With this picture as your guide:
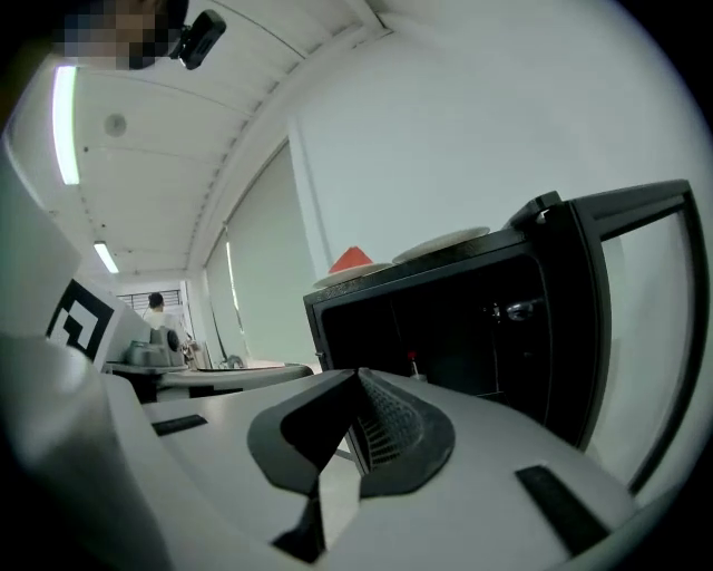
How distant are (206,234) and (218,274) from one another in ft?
2.441

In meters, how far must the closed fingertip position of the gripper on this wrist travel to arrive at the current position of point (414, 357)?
0.436

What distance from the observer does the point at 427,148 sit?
0.468 metres

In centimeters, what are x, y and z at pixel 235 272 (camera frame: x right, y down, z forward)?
(-147.7, -17.8, 177.2)

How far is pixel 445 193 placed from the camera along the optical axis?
461mm

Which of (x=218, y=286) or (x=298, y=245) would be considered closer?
(x=298, y=245)

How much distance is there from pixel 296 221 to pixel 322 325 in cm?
103.0

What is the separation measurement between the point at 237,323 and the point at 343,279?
88.85 inches

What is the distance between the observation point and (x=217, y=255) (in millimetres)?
2206

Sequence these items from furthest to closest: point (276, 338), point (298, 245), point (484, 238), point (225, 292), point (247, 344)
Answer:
point (225, 292)
point (247, 344)
point (276, 338)
point (298, 245)
point (484, 238)

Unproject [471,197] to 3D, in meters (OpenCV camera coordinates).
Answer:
(0.347, -0.272, 0.418)

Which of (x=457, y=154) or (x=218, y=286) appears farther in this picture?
(x=218, y=286)

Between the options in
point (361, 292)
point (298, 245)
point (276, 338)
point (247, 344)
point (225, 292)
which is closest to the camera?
point (361, 292)

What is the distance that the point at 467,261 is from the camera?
169 mm

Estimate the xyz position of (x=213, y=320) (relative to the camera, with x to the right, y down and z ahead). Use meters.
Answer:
(-2.872, 0.662, 2.712)

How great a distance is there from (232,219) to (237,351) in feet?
5.945

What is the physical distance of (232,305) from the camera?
1913 mm

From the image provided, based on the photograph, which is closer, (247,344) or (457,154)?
(457,154)

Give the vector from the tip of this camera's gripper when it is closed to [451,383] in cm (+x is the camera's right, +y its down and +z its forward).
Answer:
(29.5, 24.0, 32.9)

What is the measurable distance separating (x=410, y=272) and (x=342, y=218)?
587mm

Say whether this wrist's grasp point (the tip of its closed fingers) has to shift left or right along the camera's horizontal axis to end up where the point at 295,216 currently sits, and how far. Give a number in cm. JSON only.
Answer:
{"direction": "left", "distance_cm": 42.8}

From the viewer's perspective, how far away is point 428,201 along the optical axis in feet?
1.626

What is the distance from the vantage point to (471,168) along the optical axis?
1.317 feet

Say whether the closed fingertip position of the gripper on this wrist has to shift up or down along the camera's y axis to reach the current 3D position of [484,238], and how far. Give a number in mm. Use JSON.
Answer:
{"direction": "up", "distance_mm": 108}

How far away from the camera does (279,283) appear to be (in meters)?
1.248

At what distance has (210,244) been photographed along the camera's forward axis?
235.1 cm

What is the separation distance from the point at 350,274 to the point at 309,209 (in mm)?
715
